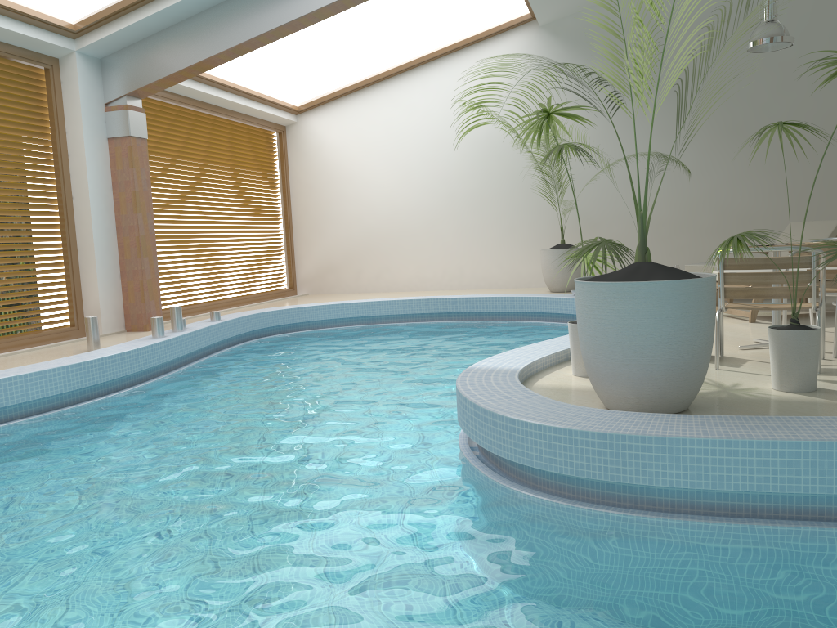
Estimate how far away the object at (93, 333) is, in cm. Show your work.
Edges: (91, 315), (94, 350)
Physical size ≈ 32.4 cm
Size in pixels = √((94 − 91)² + (350 − 315)²) = 35 px
Focal length ≈ 720 px
Depth = focal length × physical size ÷ size in pixels = 720 × 32.4 ÷ 35 = 666.5 cm
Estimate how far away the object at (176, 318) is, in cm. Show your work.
Edges: (176, 305), (178, 331)
Physical size ≈ 26.0 cm
Size in pixels = √((178 − 176)² + (331 − 305)²) = 26 px
Depth = focal length × physical size ÷ size in pixels = 720 × 26.0 ÷ 26 = 720.0 cm
